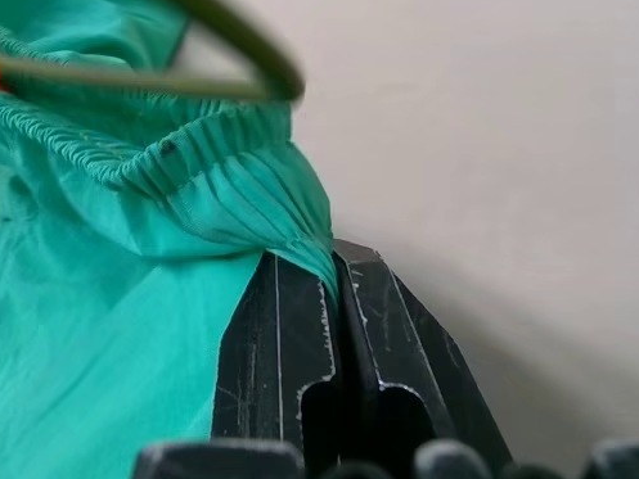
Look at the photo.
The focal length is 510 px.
Prompt: Guess how far pixel column 549, row 224 is from the lens.
Response: 15.9 centimetres

Prompt: Say which is nearer to the lens: pixel column 10, row 478 or pixel column 319, row 290.
Response: pixel column 319, row 290

Prompt: What is the direct line distance between pixel column 574, row 270 and pixel column 319, row 290?
Response: 10.6 centimetres

Prompt: Which is farther from the spot the photo was taken from, pixel column 521, row 258 or pixel column 0, row 284?
Response: pixel column 0, row 284

Prompt: How far apart, point to point, are pixel column 521, row 258 and pixel column 10, row 478?
Response: 17.7 centimetres

Prompt: I need to know which of pixel column 574, row 270 and pixel column 53, row 274 is farther from the camera.
Response: pixel column 53, row 274

